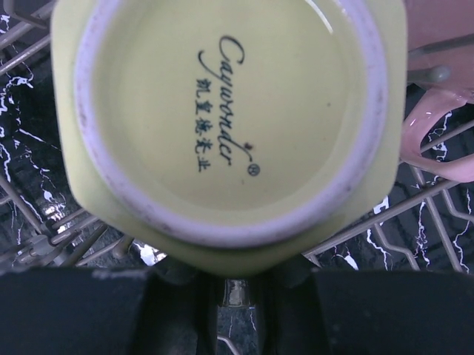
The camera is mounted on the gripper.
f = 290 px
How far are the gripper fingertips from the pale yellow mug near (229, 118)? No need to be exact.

Close to 85 millimeters.

